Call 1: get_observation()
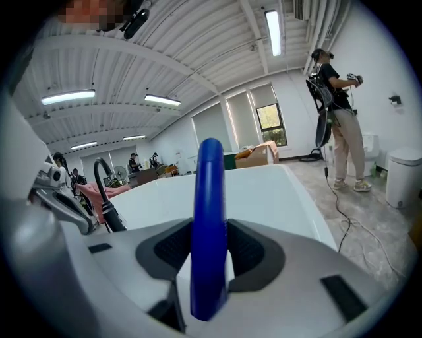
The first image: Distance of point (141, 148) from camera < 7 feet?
No
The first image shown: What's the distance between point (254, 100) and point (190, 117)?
About 8.9 feet
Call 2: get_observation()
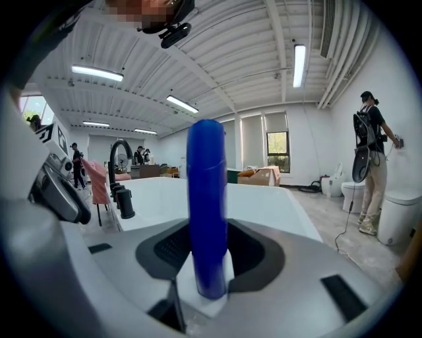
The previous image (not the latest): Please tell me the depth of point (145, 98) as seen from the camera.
About 6.4 feet
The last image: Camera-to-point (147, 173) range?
About 6.5 feet
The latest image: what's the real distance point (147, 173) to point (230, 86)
About 10.3 feet
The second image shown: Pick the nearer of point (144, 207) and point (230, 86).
Point (144, 207)
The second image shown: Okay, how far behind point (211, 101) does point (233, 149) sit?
About 2.5 feet
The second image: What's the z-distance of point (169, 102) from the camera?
About 9.6 feet
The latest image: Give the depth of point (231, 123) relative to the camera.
About 12.6 feet
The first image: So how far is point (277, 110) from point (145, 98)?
About 12.8 feet
